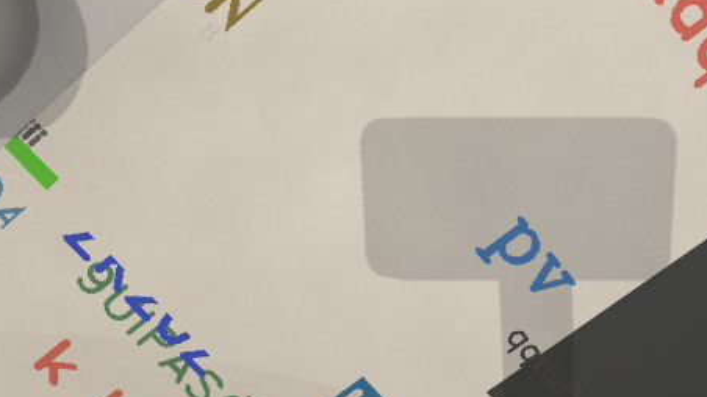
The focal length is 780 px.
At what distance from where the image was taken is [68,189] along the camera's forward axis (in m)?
0.169

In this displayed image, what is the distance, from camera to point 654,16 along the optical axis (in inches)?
5.97

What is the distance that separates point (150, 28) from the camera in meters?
0.157

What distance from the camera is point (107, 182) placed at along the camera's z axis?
168mm

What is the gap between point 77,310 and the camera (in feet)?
0.581

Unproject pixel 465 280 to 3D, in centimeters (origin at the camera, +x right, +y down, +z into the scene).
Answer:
(2.4, 1.8, 17.1)

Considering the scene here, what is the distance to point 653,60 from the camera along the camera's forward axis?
0.506 feet

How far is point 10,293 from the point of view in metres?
0.177

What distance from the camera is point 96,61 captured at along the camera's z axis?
0.526 feet

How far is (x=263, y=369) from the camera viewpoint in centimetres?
18.0
